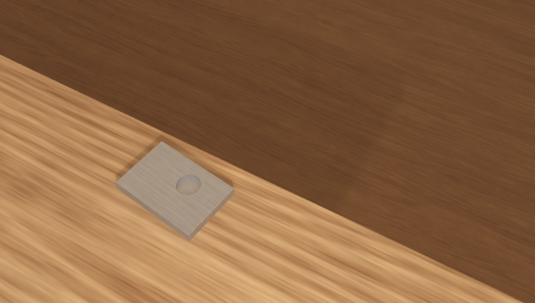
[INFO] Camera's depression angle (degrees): 53°
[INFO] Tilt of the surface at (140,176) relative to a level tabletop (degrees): 0°
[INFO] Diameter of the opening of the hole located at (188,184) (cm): 2.3 cm
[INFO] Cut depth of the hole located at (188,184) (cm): 0.4 cm
